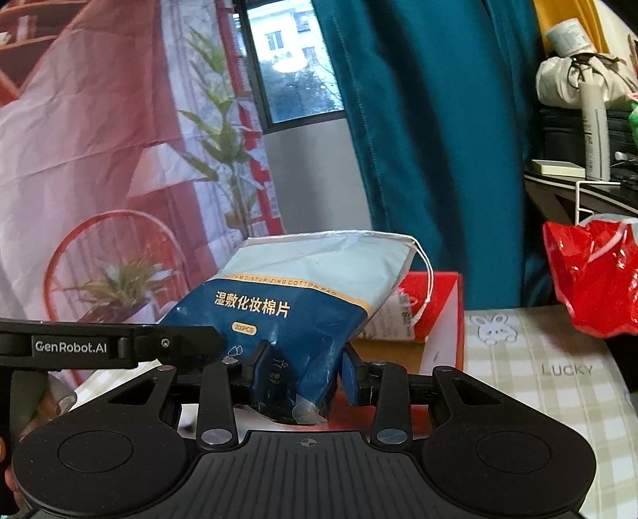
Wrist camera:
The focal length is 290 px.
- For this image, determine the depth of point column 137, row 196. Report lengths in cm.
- 63.4 cm.
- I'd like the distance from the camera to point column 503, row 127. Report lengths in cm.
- 31.7 cm.
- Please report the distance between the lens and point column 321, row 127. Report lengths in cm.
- 185.3 cm.
